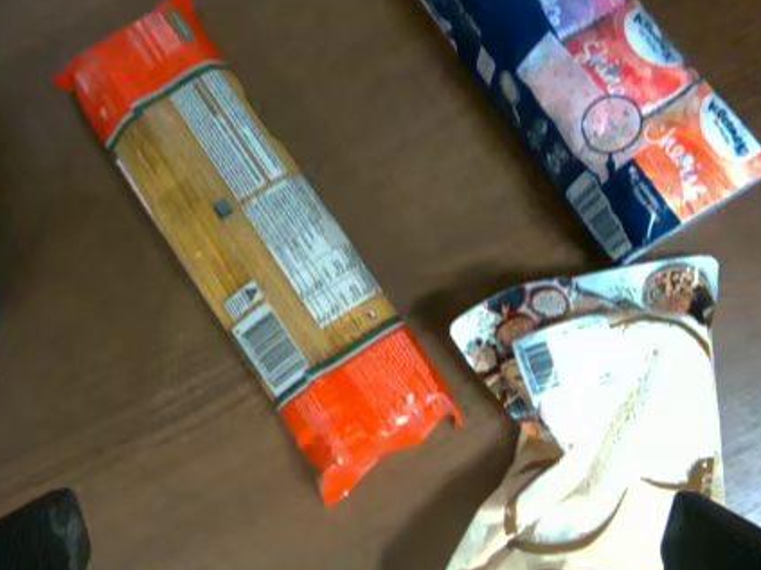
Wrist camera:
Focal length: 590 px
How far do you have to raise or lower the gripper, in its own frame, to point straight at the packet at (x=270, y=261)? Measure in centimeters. down: 3.7 cm
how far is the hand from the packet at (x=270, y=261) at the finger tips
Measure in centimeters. 23.2 cm
